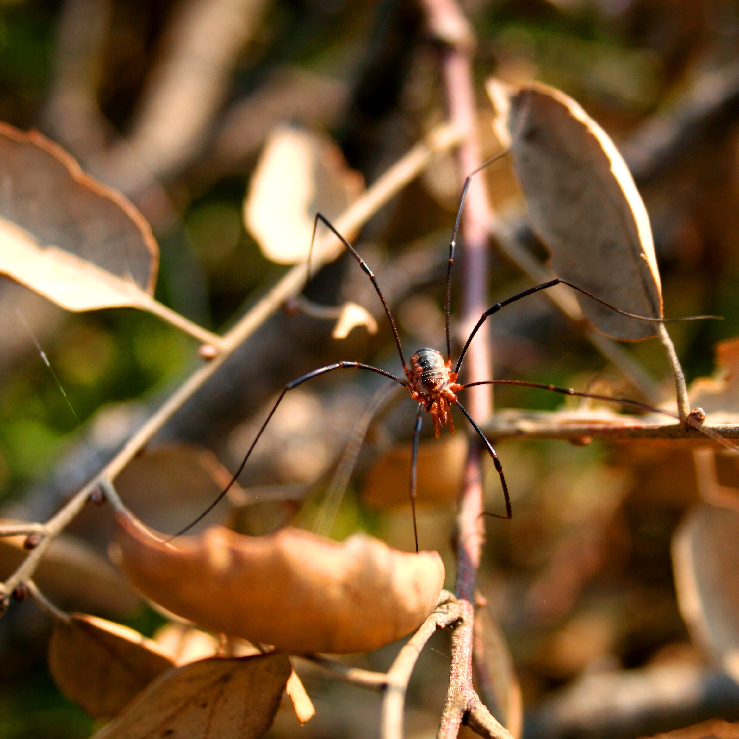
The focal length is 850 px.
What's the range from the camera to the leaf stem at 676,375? Around 6.6 cm.
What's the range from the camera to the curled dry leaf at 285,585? Around 5.3 cm.
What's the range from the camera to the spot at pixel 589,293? Around 7.5 cm.
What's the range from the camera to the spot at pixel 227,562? Around 5.2 cm.
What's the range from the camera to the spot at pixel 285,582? Around 5.3 cm.
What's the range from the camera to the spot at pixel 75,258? Around 8.0 cm.
